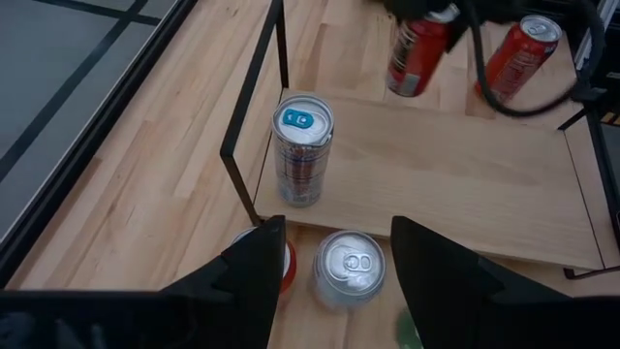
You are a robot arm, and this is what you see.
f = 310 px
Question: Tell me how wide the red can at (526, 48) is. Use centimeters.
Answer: 6.2 centimeters.

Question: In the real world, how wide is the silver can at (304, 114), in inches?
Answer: 1.9 inches.

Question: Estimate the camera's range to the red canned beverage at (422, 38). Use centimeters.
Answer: 38.4 centimeters.

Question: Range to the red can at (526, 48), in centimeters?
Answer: 42.7 centimeters.

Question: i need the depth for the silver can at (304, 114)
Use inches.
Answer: 10.5 inches.

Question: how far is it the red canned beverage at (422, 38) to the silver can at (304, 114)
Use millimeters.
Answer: 220 millimeters.

